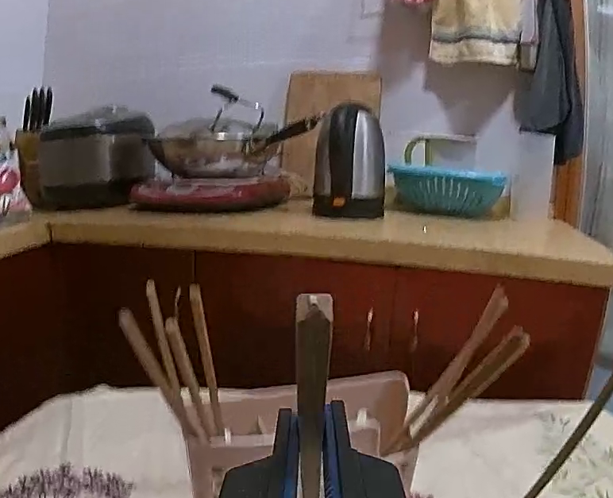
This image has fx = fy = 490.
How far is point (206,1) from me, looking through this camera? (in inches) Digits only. 52.7
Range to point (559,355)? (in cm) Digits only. 74.8
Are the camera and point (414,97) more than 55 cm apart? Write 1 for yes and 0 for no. 1
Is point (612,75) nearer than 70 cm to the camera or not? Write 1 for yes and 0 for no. 0
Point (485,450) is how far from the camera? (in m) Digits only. 0.513
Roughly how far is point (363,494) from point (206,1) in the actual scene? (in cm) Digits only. 152.8
